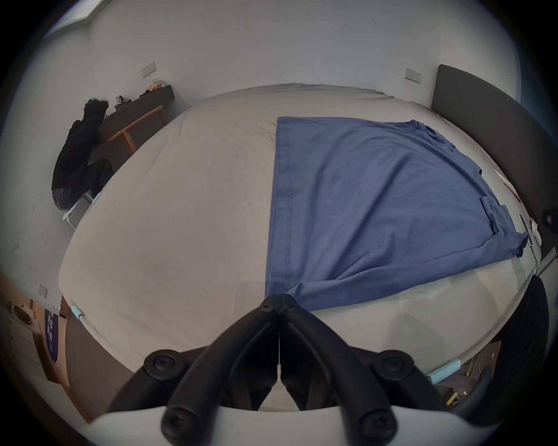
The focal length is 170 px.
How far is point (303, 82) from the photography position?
0.93 metres

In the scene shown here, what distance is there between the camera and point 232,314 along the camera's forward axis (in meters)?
0.15

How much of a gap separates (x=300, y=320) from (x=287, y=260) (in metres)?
0.10

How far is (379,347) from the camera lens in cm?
11.0

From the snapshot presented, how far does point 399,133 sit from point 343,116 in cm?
18.9

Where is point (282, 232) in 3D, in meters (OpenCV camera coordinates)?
(0.004, 0.011, 0.197)

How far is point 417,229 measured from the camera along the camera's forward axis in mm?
174

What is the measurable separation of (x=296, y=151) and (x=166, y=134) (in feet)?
1.99

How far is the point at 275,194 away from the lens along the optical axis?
238mm

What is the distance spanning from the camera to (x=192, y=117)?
2.035ft

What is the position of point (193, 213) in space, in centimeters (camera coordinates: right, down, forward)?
(-13.3, -1.6, 23.4)

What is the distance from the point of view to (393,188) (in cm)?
22.2

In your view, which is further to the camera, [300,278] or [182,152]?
[182,152]

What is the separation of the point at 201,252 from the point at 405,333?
253mm

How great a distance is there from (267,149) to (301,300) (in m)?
0.29

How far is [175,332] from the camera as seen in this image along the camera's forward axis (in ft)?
0.44

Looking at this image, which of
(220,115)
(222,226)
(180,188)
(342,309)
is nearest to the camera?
(342,309)

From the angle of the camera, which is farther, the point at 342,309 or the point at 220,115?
the point at 220,115

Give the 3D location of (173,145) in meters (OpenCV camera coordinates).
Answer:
(-0.334, -0.247, 0.418)

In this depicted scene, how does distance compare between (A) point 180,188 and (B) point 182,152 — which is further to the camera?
(B) point 182,152

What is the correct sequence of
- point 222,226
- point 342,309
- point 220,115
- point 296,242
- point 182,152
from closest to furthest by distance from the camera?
point 342,309, point 296,242, point 222,226, point 182,152, point 220,115

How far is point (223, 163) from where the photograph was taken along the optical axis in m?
0.31

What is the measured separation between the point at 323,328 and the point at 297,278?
0.309 ft
